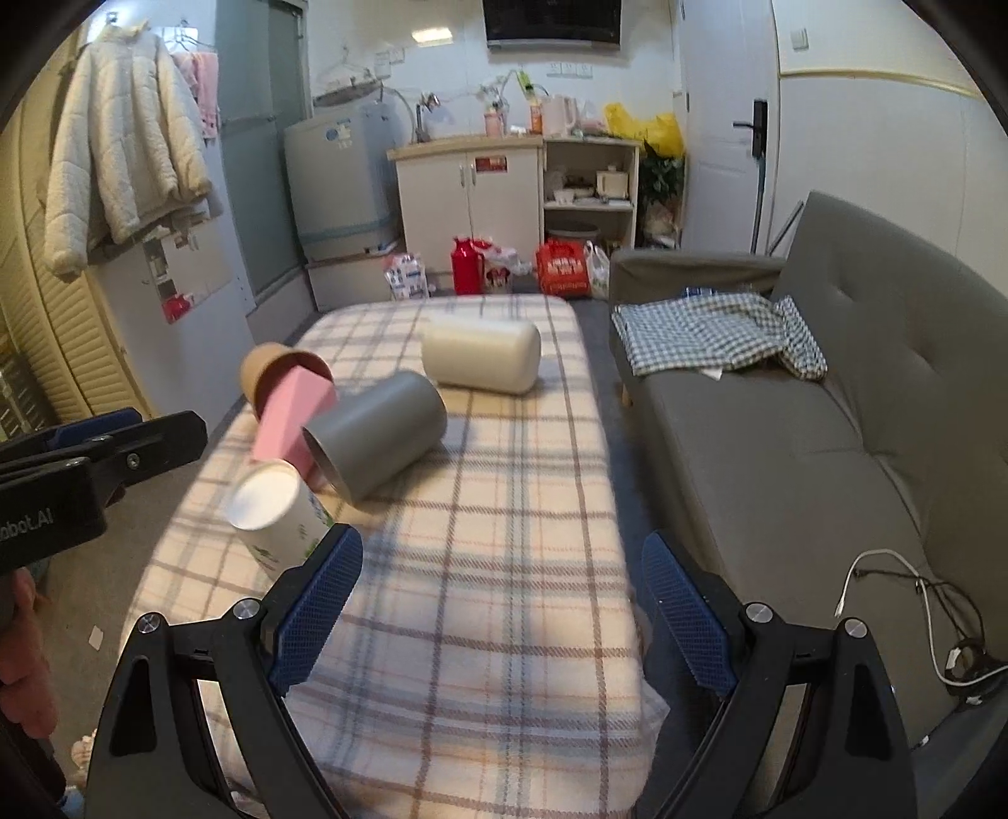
[request] How wide is the grey cup, so I know how far to open the claw in mm? Format: JSON
[reply] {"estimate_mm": 66}
[request] The grey cup and the checked cloth seen at <477, 681>: which is further from the camera? Format: JSON
[reply] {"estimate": "grey cup"}
